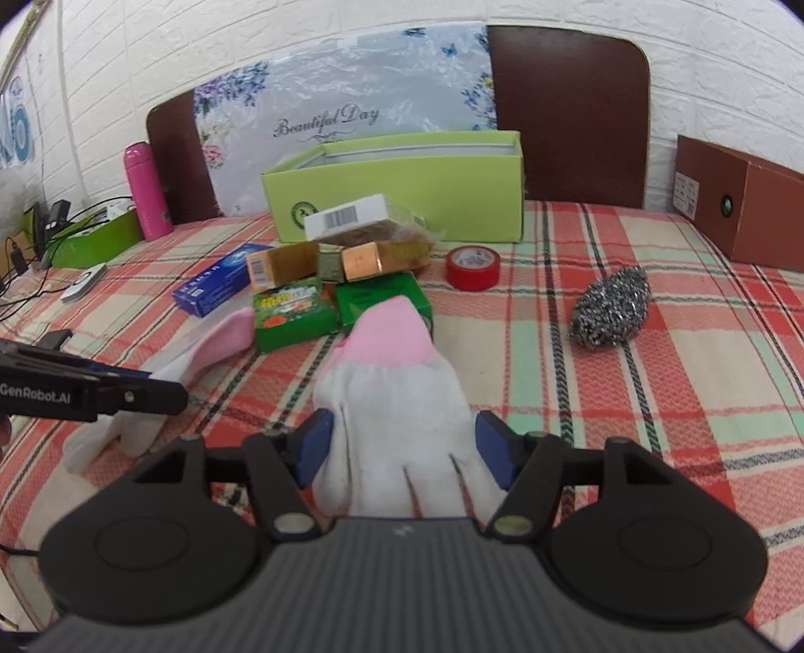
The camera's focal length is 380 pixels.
> To protect a centred gripper from the pink bottle at column 138, row 157, on which side should a bumper pad go, left or right?
Left.
> If you push the pink bottle at column 138, row 157 toward the centre of the photo, on which side of it are you, left or right?
Left.
